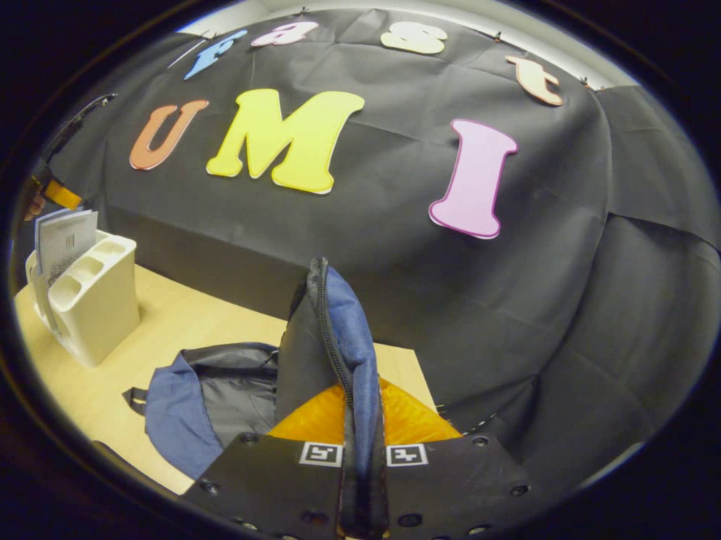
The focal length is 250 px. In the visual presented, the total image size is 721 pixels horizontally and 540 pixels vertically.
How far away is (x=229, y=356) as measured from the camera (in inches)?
14.59

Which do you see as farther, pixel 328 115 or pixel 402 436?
pixel 328 115

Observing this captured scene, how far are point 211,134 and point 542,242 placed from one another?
0.918 meters

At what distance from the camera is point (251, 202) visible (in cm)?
52.5

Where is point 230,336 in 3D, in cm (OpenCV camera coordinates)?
(-28.8, 16.0, 47.5)

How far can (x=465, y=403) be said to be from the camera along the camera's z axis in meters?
0.578

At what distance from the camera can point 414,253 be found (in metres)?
0.514

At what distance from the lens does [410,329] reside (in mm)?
582

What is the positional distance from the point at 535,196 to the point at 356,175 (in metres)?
0.420

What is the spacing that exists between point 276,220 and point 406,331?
43.0cm

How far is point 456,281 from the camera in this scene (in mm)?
528

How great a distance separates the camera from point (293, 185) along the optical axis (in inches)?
20.21

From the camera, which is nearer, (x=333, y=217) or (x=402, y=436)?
(x=402, y=436)

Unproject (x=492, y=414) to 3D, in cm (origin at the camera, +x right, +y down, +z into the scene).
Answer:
(42.5, 50.8, 57.3)

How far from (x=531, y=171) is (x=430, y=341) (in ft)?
1.789

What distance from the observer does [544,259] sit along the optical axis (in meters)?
0.481

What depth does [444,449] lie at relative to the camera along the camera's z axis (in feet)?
0.184

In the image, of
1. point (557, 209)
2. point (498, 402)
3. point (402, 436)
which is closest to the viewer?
point (402, 436)

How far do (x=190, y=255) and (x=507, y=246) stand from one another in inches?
31.39

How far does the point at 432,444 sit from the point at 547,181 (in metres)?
0.658

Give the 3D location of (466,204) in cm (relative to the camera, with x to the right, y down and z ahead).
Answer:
(21.7, -15.8, 46.2)

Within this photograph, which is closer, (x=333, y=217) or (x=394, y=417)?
(x=394, y=417)

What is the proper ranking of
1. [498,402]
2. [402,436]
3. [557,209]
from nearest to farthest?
[402,436] → [557,209] → [498,402]
